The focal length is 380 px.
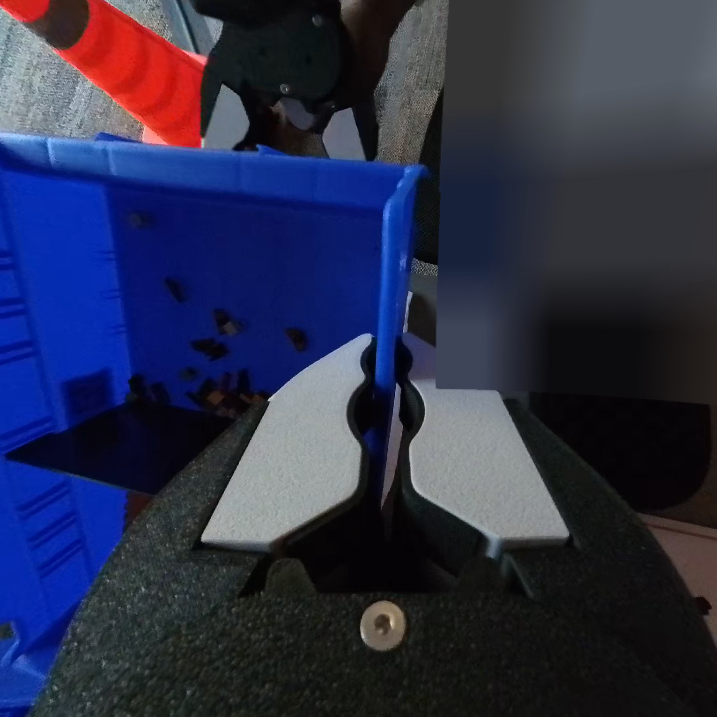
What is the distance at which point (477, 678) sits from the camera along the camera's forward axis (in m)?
0.04

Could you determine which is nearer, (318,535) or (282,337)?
(318,535)

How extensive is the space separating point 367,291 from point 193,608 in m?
0.16

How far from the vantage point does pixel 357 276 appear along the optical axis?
0.657 ft

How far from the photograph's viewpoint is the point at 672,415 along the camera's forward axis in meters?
0.27

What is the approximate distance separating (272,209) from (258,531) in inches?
7.00

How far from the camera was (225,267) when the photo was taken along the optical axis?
22.2 centimetres

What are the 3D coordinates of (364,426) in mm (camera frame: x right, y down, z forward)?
(2, 19, 104)

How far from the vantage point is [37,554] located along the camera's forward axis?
0.795ft

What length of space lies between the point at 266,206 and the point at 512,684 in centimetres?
21.1

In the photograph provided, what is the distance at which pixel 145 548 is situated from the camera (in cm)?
6.6

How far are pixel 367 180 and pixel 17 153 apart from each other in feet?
0.54

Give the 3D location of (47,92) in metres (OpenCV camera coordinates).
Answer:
(-1.008, -0.871, 1.326)

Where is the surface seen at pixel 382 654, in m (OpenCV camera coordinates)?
(0.003, 0.037, 0.047)

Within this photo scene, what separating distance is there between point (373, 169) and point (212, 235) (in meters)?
0.12

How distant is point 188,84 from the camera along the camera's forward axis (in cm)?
95.9

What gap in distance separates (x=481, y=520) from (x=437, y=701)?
28mm

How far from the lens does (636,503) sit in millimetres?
266

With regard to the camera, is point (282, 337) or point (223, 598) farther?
point (282, 337)

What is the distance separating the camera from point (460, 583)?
0.06m
